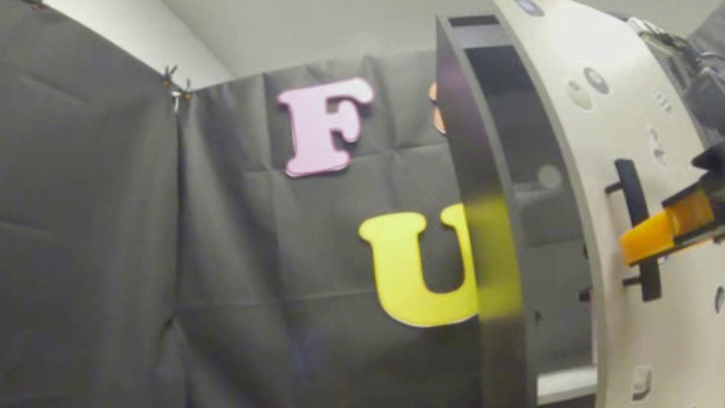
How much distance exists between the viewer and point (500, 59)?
26.48 inches

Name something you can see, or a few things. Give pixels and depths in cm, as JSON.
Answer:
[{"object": "cabinet", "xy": [492, 290], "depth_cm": 65.3}]

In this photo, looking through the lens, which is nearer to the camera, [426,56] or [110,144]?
[110,144]

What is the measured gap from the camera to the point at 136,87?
1.022 m

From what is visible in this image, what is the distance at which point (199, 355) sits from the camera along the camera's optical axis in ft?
2.876

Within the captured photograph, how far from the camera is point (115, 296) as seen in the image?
2.432 ft

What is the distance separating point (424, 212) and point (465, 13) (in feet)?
1.852

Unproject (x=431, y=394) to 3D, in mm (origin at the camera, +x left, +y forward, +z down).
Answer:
(-181, 830, 487)

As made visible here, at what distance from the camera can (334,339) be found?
89.7cm

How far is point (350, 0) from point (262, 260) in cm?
205.8

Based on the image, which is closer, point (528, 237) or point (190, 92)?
point (528, 237)

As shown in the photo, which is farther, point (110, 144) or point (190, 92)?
point (190, 92)

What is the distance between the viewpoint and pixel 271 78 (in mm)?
1247

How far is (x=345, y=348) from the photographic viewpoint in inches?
34.94

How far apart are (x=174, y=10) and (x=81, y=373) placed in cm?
239.6

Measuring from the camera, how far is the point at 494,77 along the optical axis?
2.478ft

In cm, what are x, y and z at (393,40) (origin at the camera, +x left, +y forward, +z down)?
(-27.4, 267.4, -131.6)

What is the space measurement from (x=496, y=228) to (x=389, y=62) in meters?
0.888
